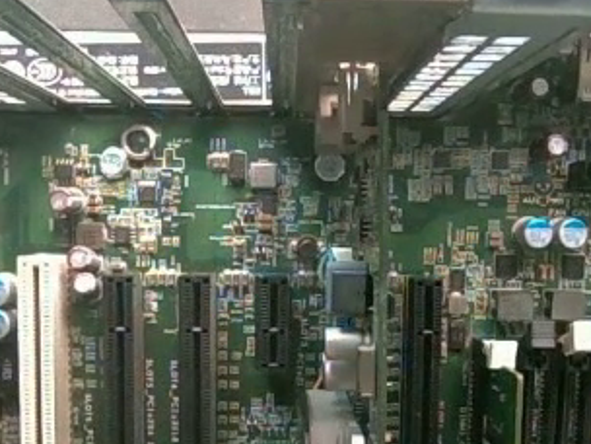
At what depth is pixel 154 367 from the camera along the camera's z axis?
8.27 inches

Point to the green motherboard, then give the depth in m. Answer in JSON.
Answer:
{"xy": [207, 318], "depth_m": 0.208}

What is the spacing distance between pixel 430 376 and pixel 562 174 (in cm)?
6.7

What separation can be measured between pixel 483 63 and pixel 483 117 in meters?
0.07

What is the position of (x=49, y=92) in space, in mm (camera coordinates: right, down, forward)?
(-59, -31, 188)

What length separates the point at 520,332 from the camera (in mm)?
211

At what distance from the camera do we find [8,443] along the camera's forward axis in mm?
210

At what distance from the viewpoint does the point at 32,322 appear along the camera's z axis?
0.20 meters

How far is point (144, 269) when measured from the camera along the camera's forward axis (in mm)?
210

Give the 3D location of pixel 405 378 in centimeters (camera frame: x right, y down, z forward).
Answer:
(3.0, 4.3, 20.9)

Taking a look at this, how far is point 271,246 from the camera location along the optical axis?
0.21 meters

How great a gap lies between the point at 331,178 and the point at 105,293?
0.07 m

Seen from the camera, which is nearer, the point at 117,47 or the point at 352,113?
the point at 352,113

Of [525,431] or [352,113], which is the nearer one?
[352,113]

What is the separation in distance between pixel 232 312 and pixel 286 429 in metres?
0.04

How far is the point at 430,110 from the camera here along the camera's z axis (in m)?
0.20

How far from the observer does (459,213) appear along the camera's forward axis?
0.21 meters
